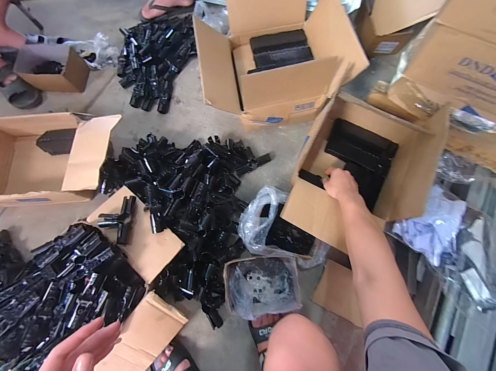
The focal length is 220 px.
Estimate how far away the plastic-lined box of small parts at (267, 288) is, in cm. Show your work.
Opposite edges: (224, 289), (300, 289)
Actual size ≈ 22.4 cm
Size in pixels = 300 - 224 = 76 px
Depth = focal length · actual size / size in pixels = 220 · 22.4 / 76 = 64.8 cm
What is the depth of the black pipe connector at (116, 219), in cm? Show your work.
Opposite edges: (124, 196), (124, 245)
Actual size ≈ 13.6 cm
Size in pixels = 245 - 196 = 49 px
Depth = focal length · actual size / size in pixels = 220 · 13.6 / 49 = 61.1 cm
